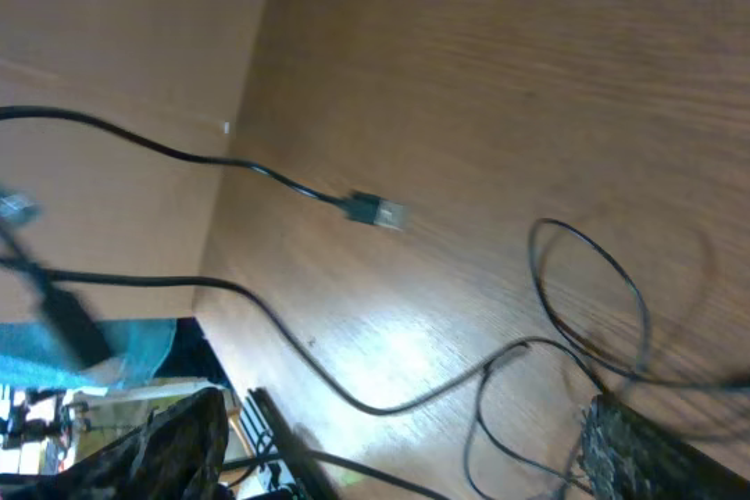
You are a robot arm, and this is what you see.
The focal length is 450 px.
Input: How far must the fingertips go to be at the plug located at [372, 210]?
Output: 42.3cm.
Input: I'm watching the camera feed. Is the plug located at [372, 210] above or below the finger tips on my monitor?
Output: Above.
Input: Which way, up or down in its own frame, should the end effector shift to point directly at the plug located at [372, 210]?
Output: Down.
